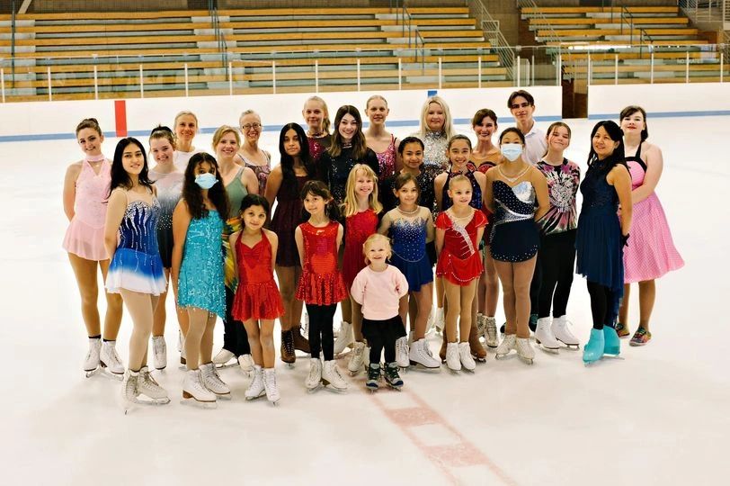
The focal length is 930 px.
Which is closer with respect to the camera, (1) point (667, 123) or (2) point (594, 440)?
(2) point (594, 440)

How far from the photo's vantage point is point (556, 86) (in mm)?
20172

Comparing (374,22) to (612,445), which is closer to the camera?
(612,445)

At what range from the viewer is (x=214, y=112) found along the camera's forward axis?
61.2 feet

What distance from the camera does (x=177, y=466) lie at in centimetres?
344

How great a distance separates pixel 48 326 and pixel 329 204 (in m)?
2.19

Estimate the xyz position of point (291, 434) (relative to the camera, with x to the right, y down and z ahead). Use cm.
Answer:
(-30, 77, 374)

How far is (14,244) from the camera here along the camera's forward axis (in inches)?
314

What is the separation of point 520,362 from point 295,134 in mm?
1593

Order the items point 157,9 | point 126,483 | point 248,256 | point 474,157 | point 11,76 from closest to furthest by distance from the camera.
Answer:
point 126,483 < point 248,256 < point 474,157 < point 11,76 < point 157,9

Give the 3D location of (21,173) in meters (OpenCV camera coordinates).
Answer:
(-4.70, -0.95, 12.65)

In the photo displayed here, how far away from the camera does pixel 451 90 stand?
19.9m

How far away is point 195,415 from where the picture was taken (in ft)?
13.1

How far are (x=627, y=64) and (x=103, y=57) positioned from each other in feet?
36.9

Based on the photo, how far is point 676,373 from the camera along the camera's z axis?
4445 mm

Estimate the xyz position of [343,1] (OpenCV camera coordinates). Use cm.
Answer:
(-55, -625, 2397)

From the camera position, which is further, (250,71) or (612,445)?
(250,71)

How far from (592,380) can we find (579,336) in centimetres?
80

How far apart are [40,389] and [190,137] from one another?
4.68ft

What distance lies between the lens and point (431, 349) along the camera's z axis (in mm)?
4949

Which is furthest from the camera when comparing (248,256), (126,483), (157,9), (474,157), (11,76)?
(157,9)

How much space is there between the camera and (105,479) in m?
3.34

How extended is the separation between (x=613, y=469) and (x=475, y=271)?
4.54 feet
